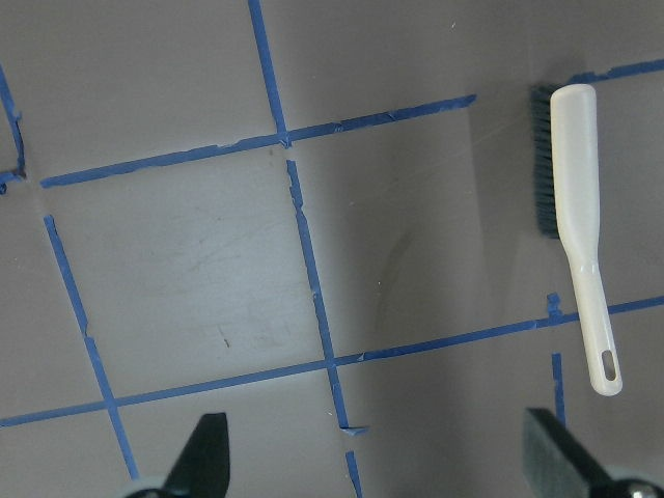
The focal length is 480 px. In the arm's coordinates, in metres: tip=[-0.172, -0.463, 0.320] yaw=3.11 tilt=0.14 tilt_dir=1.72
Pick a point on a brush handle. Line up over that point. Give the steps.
Brush handle: pixel (575, 101)
Where the gripper would land: (338, 228)
Gap right in the picture: about 0.200 m
Gap up in the picture: about 0.118 m
Picture right, in the arm's axes = (cos(yaw), sin(yaw)) = (cos(3.11), sin(3.11)) = (-1.000, 0.032)
Picture up, in the arm's axes = (-sin(yaw), cos(yaw)) = (-0.032, -1.000)
Move = gap right * picture right + gap up * picture up = 0.200 * (-1.000, 0.032) + 0.118 * (-0.032, -1.000) = (-0.204, -0.112) m
Goal = tip + move = (-0.172, -0.463) + (-0.204, -0.112) = (-0.376, -0.575) m
Distance to move = sqrt((-0.204)^2 + (-0.112)^2) = 0.233 m
Lined up before the move (within 0.02 m)? 0.233 >= 0.02, so no
